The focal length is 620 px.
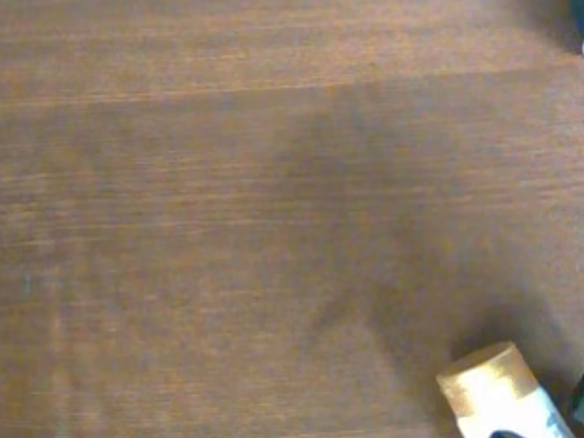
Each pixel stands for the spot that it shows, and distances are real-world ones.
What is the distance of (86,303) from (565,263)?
0.321 m

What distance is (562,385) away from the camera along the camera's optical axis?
0.416 m

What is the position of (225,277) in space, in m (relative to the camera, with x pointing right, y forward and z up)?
(-0.047, 0.421, -0.040)

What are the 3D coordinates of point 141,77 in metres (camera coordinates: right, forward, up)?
(-0.115, 0.463, 0.108)

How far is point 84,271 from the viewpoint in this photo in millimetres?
414

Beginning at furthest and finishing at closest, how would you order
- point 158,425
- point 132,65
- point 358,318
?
point 132,65, point 358,318, point 158,425

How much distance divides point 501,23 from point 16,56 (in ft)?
1.205

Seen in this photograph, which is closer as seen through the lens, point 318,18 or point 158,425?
point 158,425

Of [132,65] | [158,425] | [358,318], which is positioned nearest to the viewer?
[158,425]

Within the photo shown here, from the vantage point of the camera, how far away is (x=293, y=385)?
403 mm

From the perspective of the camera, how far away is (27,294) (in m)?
0.406

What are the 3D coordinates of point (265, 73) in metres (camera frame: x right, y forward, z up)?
(-0.022, 0.470, 0.108)

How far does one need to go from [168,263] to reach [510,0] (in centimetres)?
32.1

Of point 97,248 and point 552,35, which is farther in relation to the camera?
point 552,35

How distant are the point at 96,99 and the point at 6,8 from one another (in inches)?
4.57

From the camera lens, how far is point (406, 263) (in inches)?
17.06

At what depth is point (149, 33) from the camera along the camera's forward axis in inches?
18.69

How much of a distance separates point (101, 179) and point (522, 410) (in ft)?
0.999

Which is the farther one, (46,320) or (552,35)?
(552,35)

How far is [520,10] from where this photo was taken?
49.9 cm

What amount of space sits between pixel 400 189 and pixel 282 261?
9.7 centimetres

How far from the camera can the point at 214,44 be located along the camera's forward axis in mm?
475

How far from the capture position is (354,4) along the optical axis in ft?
1.616
